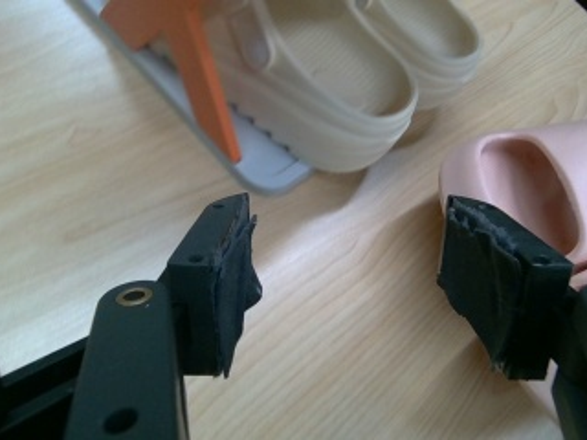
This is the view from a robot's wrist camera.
Operator: Does the surface at (21, 294) appear deeper in the image than the surface at (312, 195)?
Robot: No
Operator: What's the z-distance of the surface at (211, 255) from the camera, in mm? Roughly is fine. Reply in plain English.
Robot: About 77 millimetres.
Operator: Depth estimate for the surface at (474, 65), please. [mm] Roughly is fine. Reply in plain English.
Robot: The depth is 286 millimetres.
Operator: From where the camera is, is the surface at (32, 413) the more distant one compared to the surface at (22, 66)?
Robot: No
Operator: Judging from the image, how far is the surface at (22, 66) from the surface at (312, 195), in mm? Roughly is fine. Reply in plain English.
Robot: Somewhere around 205 millimetres.
Operator: Compute the norm of the vector from the surface at (211, 255) to the surface at (373, 39). [mm] Roughly is fine. Reply in plain English.
Robot: About 232 millimetres.
